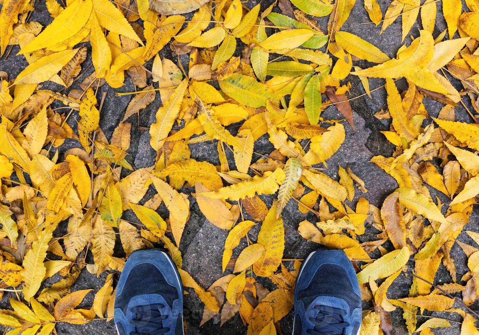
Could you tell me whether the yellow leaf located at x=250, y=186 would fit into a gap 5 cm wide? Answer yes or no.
yes
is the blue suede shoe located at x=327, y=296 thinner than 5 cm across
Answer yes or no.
no
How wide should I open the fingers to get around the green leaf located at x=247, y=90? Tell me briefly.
About 4.3 cm.
